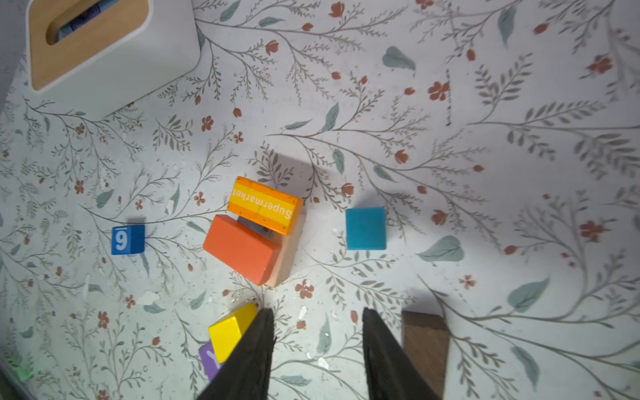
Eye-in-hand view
The tan block at (289, 249) — depth? I need it in millimeters.
About 192 millimeters
Is the target, the tan block at (289, 249), left or right of where the fingers are?
Left
need to line the fingers up with the plain orange block at (242, 247), which way, left or right?
Left
How far forward, along the gripper's axis, is the plain orange block at (242, 247) from the tips of the jaws? I need it in millimeters.
About 79 millimeters
How far do I need to slide sideways to line up with the teal cube at (366, 228)? I need it in millimeters.
38 millimeters right
